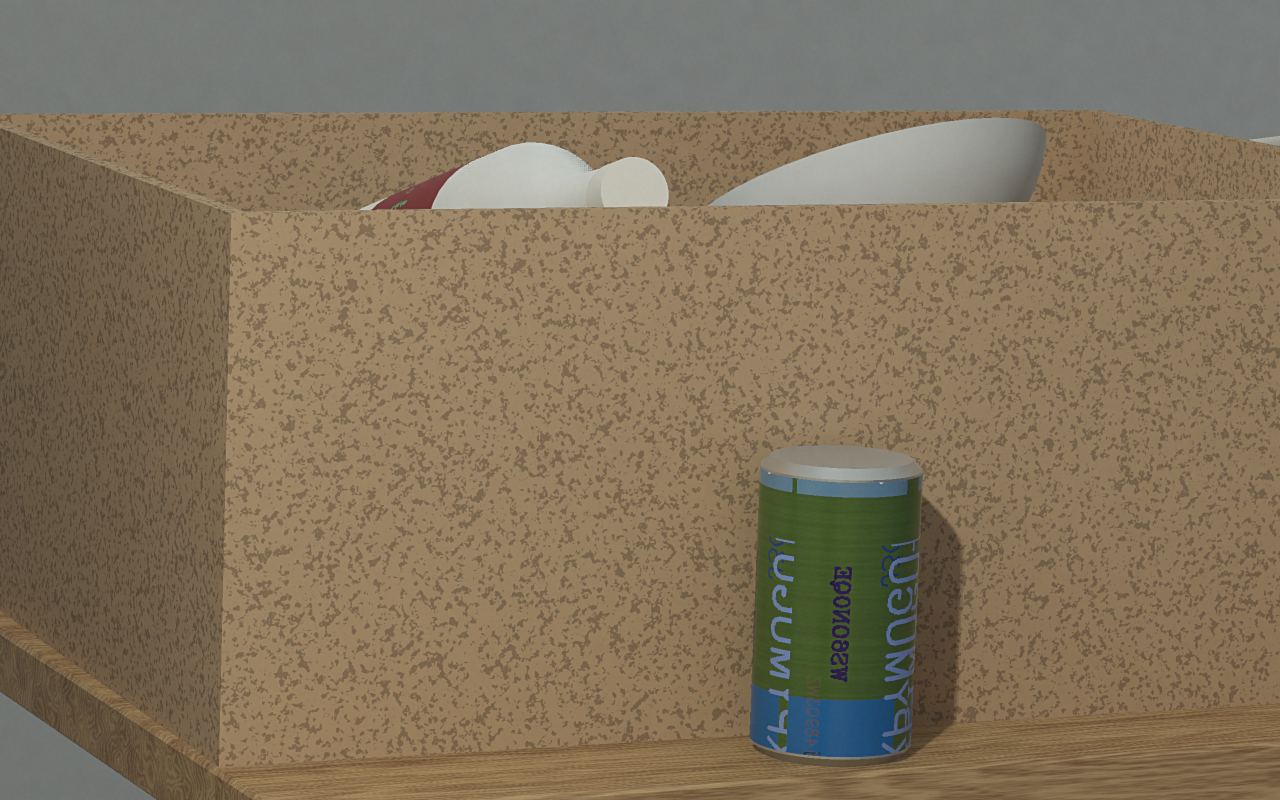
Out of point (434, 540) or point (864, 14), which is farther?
point (864, 14)

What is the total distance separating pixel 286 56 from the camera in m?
4.778

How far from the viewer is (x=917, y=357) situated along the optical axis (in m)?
1.974

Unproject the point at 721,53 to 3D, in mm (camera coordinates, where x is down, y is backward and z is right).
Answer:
(-341, -4683, 80)

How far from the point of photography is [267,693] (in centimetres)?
188.3

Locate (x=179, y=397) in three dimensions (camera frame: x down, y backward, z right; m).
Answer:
(-0.001, -1.914, -0.185)

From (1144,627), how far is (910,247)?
204 mm

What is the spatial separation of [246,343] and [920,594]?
32.0 centimetres

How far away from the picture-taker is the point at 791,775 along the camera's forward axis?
1900mm

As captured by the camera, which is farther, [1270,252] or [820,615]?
[1270,252]

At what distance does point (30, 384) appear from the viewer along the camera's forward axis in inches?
83.25

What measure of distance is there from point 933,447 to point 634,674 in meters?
0.160

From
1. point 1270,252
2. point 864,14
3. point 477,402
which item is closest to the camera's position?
point 477,402

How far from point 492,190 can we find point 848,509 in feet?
0.794

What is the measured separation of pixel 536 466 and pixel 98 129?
1.344ft

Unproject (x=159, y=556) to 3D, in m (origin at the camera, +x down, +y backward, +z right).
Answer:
(0.064, -1.945, -0.197)

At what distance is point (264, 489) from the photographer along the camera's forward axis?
1869mm

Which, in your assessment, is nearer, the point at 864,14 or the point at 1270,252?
the point at 1270,252

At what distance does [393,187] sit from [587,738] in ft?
1.430

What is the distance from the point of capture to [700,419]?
1.939 meters

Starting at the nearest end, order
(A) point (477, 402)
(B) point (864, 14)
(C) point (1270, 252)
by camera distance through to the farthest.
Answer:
(A) point (477, 402)
(C) point (1270, 252)
(B) point (864, 14)

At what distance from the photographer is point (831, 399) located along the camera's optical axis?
196.1cm

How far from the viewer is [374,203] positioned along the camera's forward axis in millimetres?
2209
